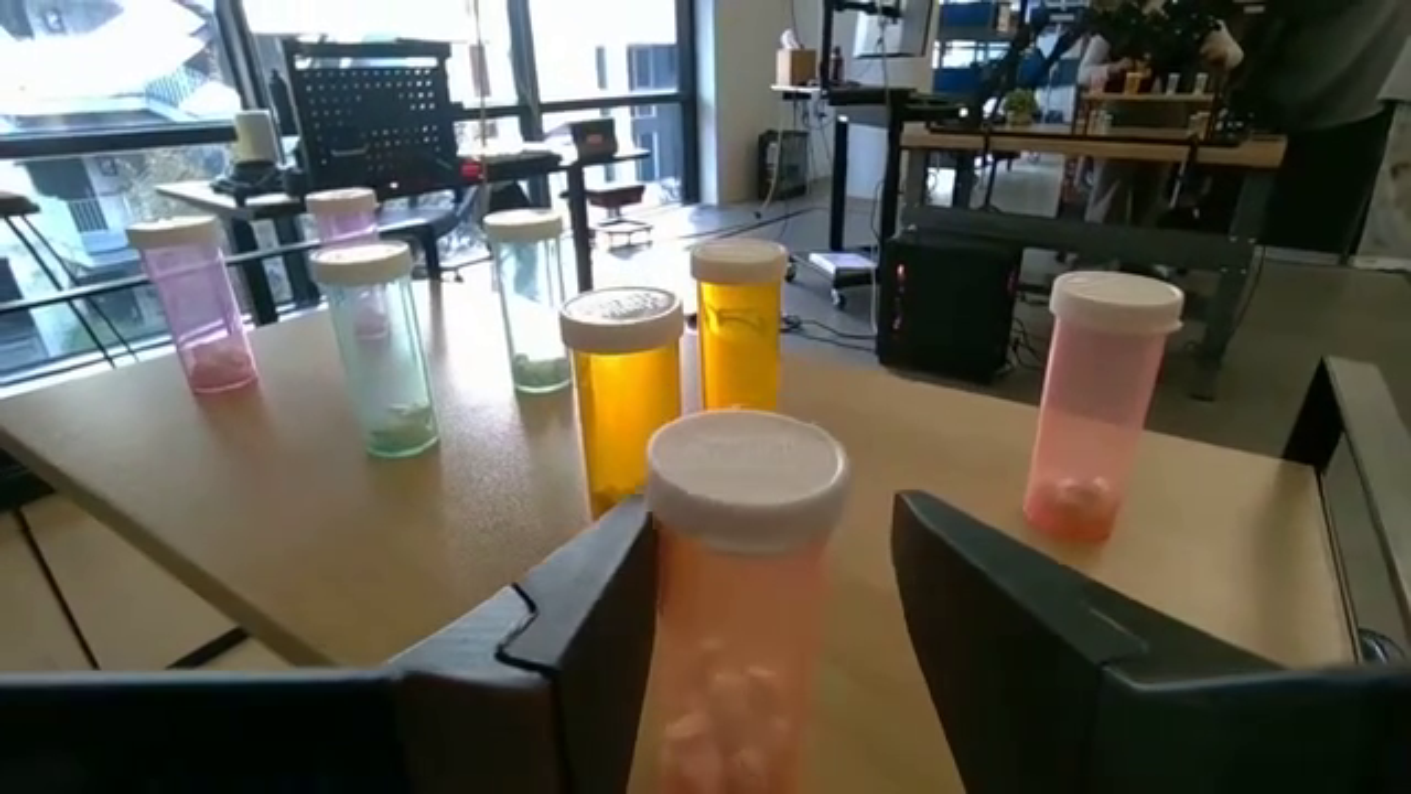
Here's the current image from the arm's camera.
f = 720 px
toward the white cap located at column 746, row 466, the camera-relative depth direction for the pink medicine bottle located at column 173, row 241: closer
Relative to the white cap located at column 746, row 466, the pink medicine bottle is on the left in the image.
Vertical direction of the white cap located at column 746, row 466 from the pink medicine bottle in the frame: down
